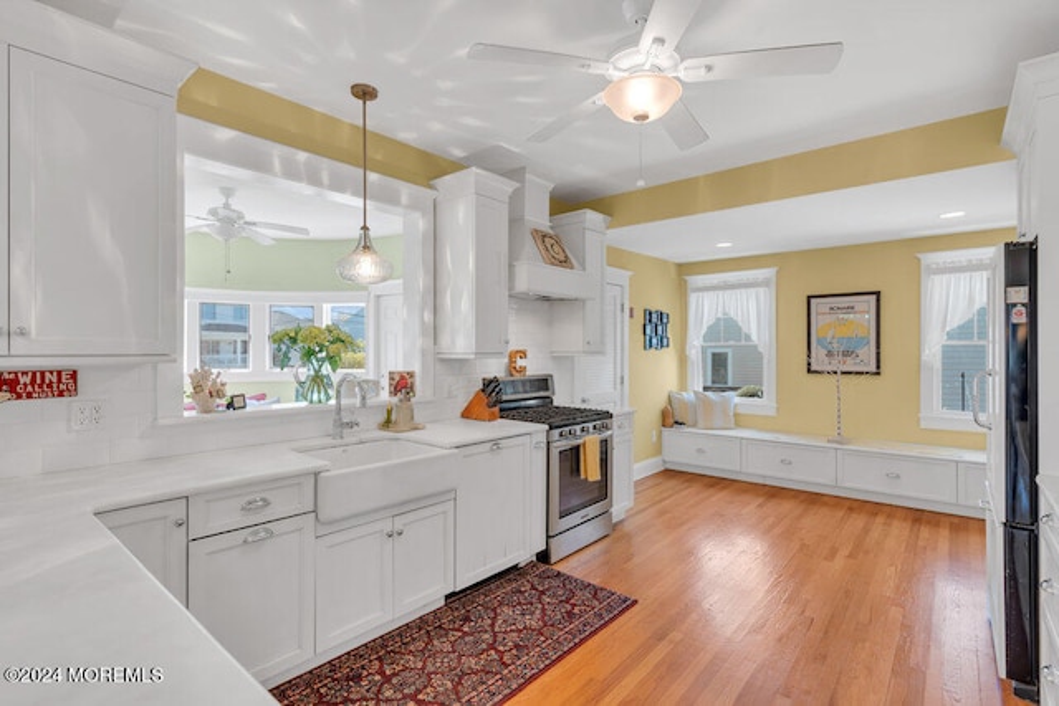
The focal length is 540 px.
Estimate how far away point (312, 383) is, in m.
3.002
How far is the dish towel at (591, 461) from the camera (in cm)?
364.3
